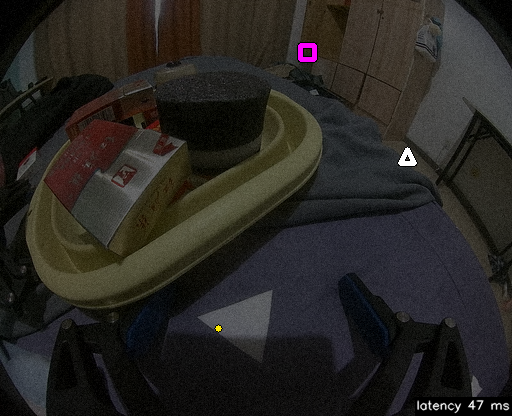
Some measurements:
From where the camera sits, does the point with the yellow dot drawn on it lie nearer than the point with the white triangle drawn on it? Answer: yes
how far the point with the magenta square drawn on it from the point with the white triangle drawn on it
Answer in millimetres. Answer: about 1279 millimeters
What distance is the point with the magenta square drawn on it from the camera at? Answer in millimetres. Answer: about 1355 millimeters
